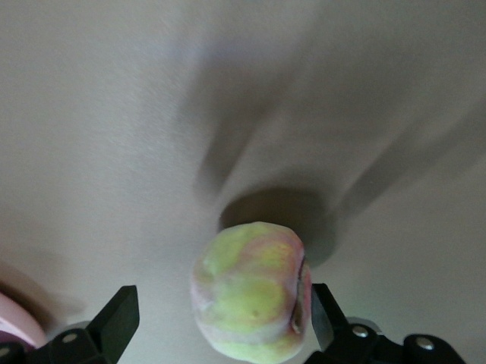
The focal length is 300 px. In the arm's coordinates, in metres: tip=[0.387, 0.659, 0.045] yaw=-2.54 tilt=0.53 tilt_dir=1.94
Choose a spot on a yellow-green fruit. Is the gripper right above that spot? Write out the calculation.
Yellow-green fruit: pixel (250, 278)
Going straight down, the gripper lands at: (225, 290)
Gap right in the image ≈ 0.016 m
Gap up in the image ≈ 0.034 m
Image right, in the arm's axes = (cos(yaw), sin(yaw)) = (cos(-2.54), sin(-2.54)) = (-0.824, -0.566)
Image up, in the arm's axes = (-sin(yaw), cos(yaw)) = (0.566, -0.824)
Move = gap right × image right + gap up × image up = 0.016 × (-0.824, -0.566) + 0.034 × (0.566, -0.824) = (0.006, -0.037) m
New position = tip + move = (0.387, 0.659) + (0.006, -0.037) = (0.393, 0.622) m
Distance to move = √(0.006² + (-0.037)²) = 0.037 m
Lined up (within 0.02 m)? 0.037 ≥ 0.02, so no
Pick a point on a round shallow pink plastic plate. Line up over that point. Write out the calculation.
Round shallow pink plastic plate: pixel (17, 324)
Going straight down, the gripper lands at: (225, 290)
Gap right in the image ≈ -0.188 m
Gap up in the image ≈ -0.100 m
Image right, in the arm's axes = (cos(yaw), sin(yaw)) = (cos(-2.54), sin(-2.54)) = (-0.824, -0.566)
Image up, in the arm's axes = (-sin(yaw), cos(yaw)) = (0.566, -0.824)
Move = gap right × image right + gap up × image up = -0.188 × (-0.824, -0.566) + (-0.100) × (0.566, -0.824) = (0.098, 0.189) m
New position = tip + move = (0.387, 0.659) + (0.098, 0.189) = (0.485, 0.848) m
Distance to move = √(0.098² + 0.189²) = 0.213 m
Lined up before moving (within 0.02 m)? 0.213 ≥ 0.02, so no
